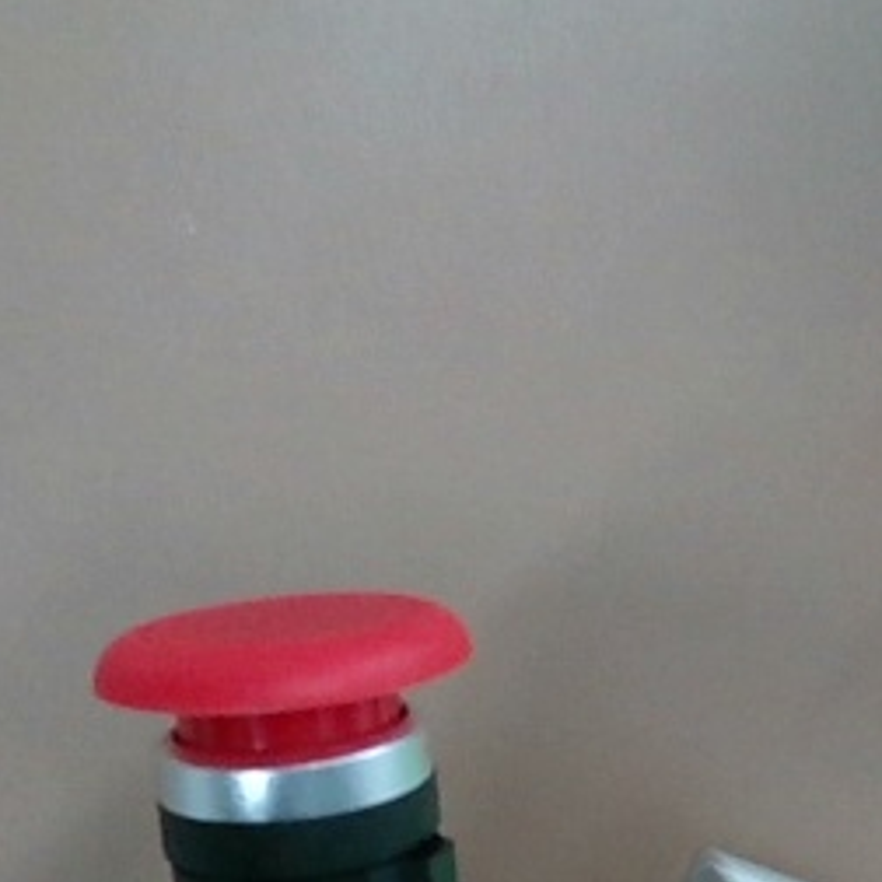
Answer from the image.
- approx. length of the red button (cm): 4.0
